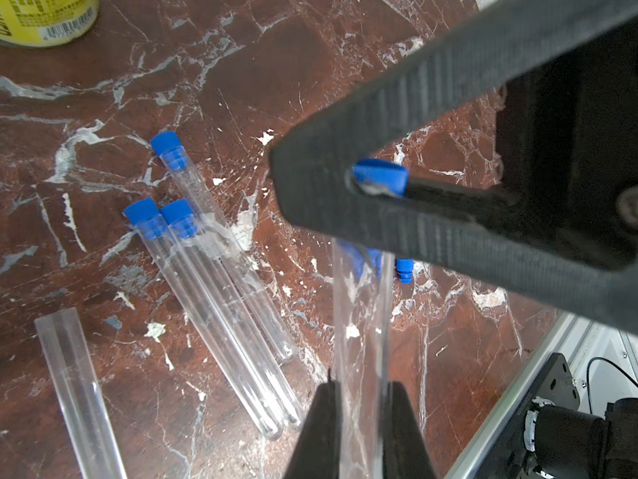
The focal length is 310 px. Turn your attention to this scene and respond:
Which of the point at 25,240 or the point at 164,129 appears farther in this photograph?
the point at 164,129

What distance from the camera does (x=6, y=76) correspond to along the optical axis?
0.618ft

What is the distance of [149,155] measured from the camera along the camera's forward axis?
0.696 ft

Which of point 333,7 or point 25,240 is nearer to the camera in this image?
point 25,240

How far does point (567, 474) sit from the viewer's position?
0.277 m

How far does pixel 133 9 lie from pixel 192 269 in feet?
0.550

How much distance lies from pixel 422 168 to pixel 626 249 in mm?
289

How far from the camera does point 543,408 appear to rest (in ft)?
1.016

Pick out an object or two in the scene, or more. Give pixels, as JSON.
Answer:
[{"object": "stopper", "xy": [378, 177]}]

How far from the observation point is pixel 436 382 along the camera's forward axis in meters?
0.284

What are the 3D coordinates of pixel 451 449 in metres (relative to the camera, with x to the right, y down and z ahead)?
(0.123, 0.181, 0.280)

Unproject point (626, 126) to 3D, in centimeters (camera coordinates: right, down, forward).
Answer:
(5.0, -1.7, 4.3)

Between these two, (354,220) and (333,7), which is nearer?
(354,220)

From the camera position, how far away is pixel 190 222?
8.12 inches

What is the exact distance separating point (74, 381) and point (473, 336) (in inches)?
12.49

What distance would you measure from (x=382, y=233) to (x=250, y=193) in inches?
7.45

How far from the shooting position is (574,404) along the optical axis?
0.361 m

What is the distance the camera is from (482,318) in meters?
0.325
